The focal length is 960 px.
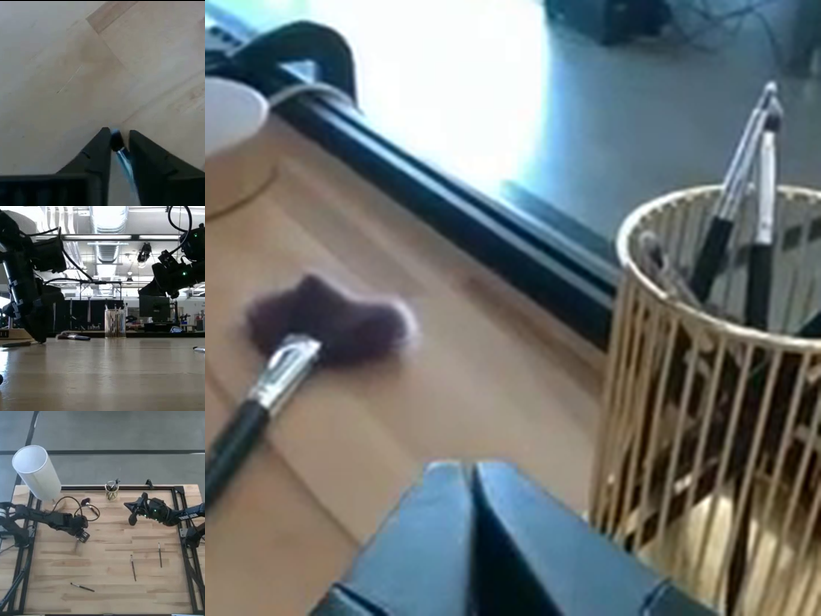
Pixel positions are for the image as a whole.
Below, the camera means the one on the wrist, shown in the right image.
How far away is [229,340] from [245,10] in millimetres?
3666

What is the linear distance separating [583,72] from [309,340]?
293.4cm

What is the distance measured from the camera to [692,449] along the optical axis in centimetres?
24.2

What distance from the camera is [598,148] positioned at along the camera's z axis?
2679 mm

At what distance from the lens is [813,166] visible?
2.624 m

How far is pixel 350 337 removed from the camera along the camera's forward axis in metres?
0.365

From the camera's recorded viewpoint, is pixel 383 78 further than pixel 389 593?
Yes

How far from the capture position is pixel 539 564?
7.9 centimetres

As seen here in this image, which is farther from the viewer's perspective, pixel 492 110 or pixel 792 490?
pixel 492 110

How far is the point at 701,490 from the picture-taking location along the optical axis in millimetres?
247

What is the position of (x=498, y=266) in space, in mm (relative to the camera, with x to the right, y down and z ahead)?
(-8, -18, 426)

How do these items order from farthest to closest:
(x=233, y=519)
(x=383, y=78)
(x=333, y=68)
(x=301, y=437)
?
(x=383, y=78) → (x=333, y=68) → (x=301, y=437) → (x=233, y=519)

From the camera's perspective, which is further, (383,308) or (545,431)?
(383,308)

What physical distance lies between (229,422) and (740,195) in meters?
0.179

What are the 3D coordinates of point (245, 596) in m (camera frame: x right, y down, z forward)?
(-0.078, 0.084, 0.267)

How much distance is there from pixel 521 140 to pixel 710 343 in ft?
8.306

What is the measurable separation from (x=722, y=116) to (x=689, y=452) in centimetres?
278.3

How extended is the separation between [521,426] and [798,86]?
2989 millimetres

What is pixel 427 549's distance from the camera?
8.0cm

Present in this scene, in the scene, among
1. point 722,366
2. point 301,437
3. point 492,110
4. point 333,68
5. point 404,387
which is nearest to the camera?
point 722,366

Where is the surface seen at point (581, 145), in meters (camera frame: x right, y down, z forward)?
(0.176, -0.444, 2.697)

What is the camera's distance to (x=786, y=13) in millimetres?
3507

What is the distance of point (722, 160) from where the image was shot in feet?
8.674
